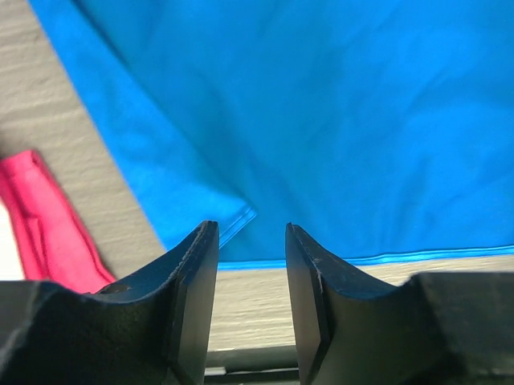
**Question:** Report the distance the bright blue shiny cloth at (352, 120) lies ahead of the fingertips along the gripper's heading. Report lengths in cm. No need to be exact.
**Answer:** roughly 9 cm

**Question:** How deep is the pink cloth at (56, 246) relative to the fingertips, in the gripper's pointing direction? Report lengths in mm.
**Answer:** roughly 48 mm

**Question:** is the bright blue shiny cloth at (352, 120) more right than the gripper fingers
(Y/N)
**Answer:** Y

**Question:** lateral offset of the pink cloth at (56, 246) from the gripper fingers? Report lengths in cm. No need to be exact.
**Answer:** 16 cm to the left

